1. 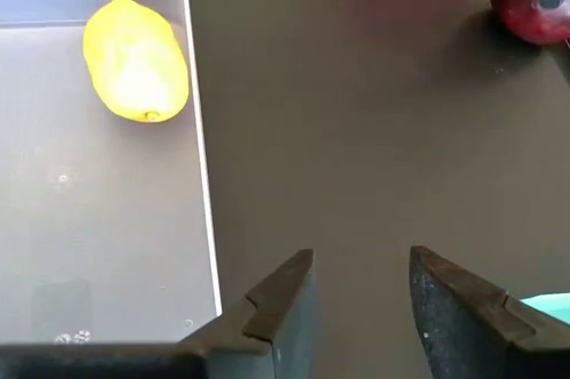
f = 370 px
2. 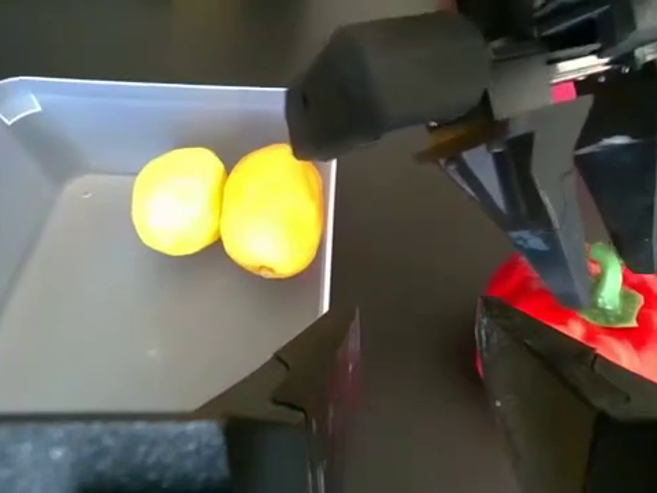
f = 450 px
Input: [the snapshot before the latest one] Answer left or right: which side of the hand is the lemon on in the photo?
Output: left
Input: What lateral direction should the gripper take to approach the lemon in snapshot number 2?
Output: left
